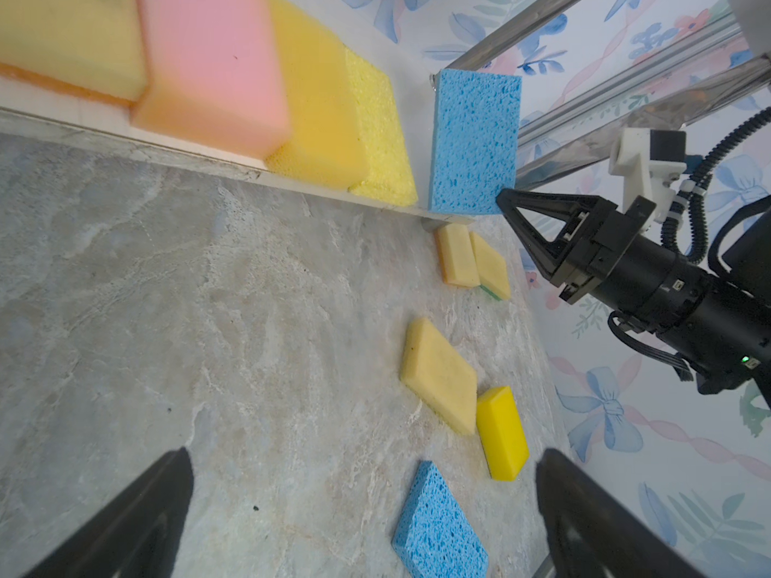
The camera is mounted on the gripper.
**From the TCP, which is closer: the pink sponge @ (216, 101) or the blue sponge @ (438, 547)?**
The pink sponge.

**How far would the fingers have to move in a straight line to touch the pale yellow sponge @ (438, 374)? No need to be exact.**
30 centimeters from the fingertips.

**Q: lateral offset of the bright yellow sponge @ (500, 429) from the end effector's fingertips. No need to be exact.**
Roughly 17 centimeters to the right for the bright yellow sponge @ (500, 429).

